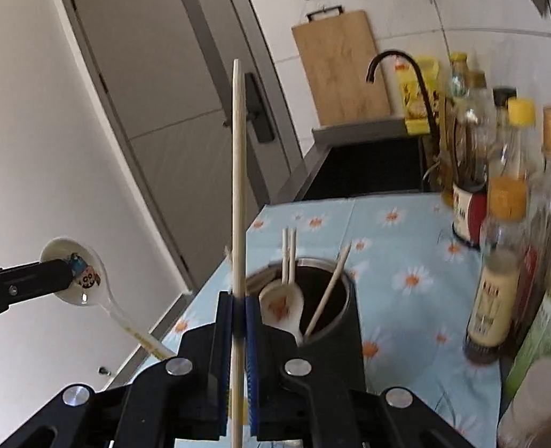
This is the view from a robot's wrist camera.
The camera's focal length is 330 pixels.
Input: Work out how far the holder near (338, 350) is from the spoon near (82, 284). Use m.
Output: around 0.176m
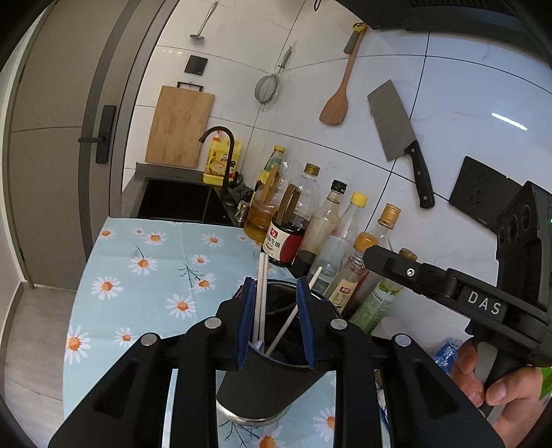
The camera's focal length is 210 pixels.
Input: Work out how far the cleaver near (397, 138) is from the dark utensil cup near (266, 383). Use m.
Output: around 0.440m
